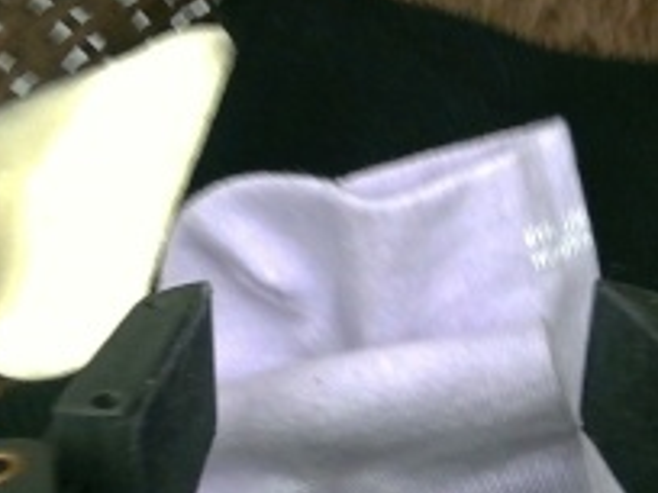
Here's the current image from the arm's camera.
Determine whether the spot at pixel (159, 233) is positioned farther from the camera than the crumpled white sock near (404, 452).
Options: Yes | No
Yes
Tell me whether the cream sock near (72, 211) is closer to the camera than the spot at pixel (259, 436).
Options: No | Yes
No
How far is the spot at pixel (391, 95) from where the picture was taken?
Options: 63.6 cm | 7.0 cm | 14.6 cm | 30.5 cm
14.6 cm
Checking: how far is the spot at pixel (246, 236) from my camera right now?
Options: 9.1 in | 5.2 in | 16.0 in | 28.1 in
5.2 in
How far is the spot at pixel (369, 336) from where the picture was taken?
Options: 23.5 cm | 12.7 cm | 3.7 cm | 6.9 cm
12.7 cm
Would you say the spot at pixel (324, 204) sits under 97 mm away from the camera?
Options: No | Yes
No
